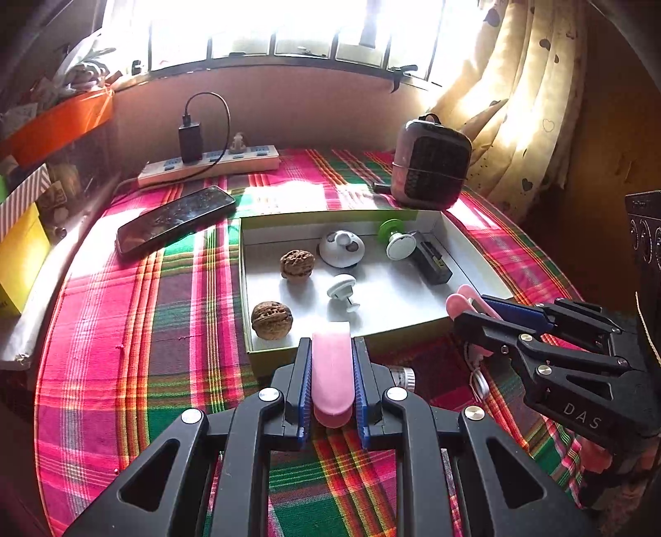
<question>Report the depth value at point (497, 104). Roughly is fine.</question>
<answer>16 inches</answer>
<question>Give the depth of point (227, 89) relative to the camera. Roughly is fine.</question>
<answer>15 inches</answer>
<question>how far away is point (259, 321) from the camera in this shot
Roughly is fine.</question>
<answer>7 inches</answer>
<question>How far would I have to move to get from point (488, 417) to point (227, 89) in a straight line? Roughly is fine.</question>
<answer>24 inches</answer>
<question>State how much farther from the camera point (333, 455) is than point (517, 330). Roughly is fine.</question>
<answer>1 inch</answer>
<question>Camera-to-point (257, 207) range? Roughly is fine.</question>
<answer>12 inches</answer>
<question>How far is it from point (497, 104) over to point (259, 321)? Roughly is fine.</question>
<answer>28 inches</answer>
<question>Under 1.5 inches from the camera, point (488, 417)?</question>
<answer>no</answer>
